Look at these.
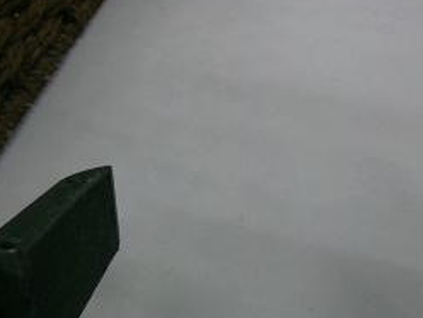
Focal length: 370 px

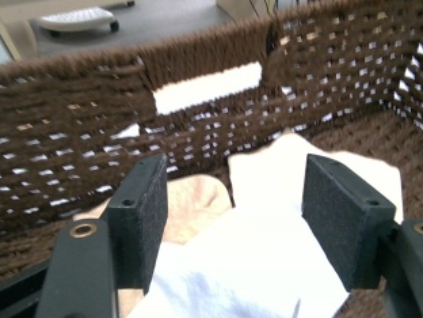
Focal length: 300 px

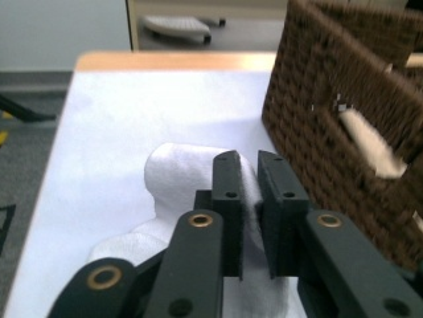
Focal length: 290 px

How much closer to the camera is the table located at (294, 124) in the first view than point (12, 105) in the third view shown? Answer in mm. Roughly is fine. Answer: 994 millimeters
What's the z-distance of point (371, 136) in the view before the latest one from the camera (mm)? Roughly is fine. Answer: ~260 millimeters
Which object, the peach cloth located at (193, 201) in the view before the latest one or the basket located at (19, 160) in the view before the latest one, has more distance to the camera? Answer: The peach cloth
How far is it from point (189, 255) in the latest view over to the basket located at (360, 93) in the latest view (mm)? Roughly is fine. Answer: ~153 millimeters
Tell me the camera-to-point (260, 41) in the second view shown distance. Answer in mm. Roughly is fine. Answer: ~184 millimeters
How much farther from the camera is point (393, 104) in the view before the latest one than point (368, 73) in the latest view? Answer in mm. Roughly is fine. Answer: 120 millimeters
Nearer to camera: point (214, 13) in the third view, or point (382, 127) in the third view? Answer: Point (382, 127) in the third view
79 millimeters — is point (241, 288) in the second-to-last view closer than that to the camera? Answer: No
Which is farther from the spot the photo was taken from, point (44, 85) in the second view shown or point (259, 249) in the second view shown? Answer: Point (259, 249) in the second view shown
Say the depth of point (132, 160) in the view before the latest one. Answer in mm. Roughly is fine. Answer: ~200 millimeters
